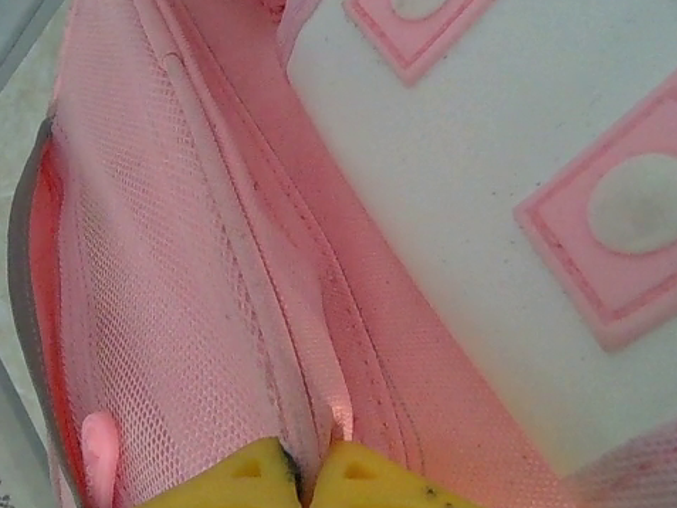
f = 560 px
Comparing how far point (320, 457) and point (2, 419) are from the camera, the nearer is point (320, 457).
The camera depth at point (236, 474) is 0.079 metres.
The actual distance between point (3, 203) and point (2, 419) is close to 0.270 metres.
Between point (364, 466) and point (3, 203), the one lying at greater depth is point (3, 203).
Looking at point (41, 97) and point (314, 501), the camera sits closer to point (314, 501).
As the crow flies, point (364, 466) to point (236, 474) is 0.019 metres.
